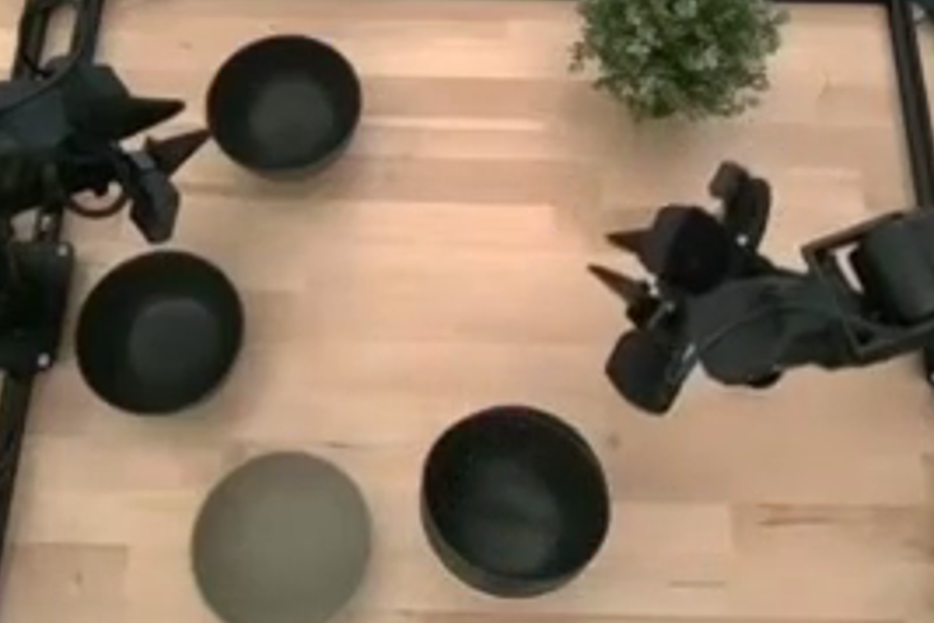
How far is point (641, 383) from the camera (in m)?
0.758
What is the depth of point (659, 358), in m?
0.766
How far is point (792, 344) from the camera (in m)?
0.656
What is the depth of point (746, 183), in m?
0.807
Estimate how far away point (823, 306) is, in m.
0.673
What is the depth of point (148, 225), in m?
0.863
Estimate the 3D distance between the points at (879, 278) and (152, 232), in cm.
53.3
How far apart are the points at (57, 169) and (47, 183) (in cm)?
1.3
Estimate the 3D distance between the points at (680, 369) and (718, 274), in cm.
8.2
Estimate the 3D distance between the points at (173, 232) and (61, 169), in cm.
9.7
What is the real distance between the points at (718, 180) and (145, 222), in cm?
43.8
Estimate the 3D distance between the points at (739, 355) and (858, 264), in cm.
10.3
